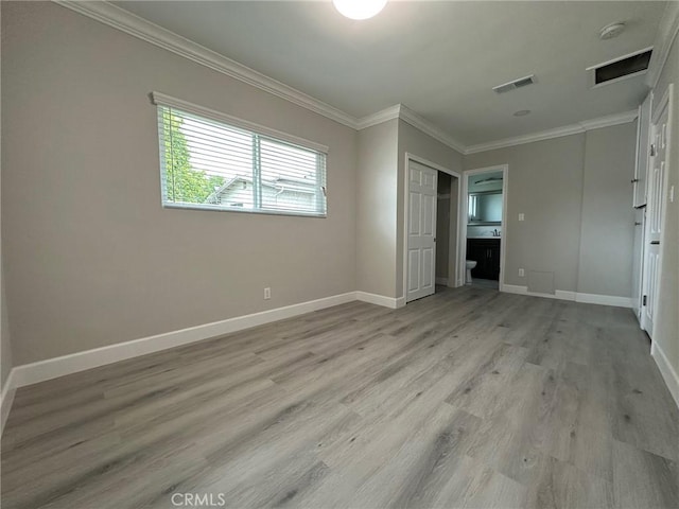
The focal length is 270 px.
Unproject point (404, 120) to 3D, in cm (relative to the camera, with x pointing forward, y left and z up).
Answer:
(354, -86, 177)

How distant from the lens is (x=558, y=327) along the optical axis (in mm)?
2830

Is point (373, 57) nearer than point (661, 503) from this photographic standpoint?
No

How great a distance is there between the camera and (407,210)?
3.71m

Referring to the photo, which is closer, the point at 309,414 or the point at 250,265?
the point at 309,414

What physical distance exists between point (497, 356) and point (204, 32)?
3.48 metres

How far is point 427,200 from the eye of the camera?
13.6 ft

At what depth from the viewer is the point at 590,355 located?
2.16 m

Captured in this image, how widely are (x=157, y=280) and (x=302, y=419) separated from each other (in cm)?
166

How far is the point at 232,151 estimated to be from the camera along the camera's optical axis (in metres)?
2.61

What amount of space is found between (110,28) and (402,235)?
3340 mm

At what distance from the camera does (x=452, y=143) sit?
15.0 feet

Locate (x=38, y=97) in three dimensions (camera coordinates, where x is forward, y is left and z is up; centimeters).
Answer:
(173, 193, 101)

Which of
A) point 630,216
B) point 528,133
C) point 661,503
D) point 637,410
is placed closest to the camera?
point 661,503

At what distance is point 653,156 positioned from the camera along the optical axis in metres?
2.59

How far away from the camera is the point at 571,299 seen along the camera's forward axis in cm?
399

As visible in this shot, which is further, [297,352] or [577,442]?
[297,352]

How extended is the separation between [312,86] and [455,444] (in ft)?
10.8

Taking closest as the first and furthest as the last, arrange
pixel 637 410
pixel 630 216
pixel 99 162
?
pixel 637 410
pixel 99 162
pixel 630 216

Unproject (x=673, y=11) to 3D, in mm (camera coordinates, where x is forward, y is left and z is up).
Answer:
(1813, -2250, 1642)

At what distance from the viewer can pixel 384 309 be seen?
3.53 metres

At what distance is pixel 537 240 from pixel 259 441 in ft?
15.7

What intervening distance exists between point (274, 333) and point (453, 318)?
79.5 inches
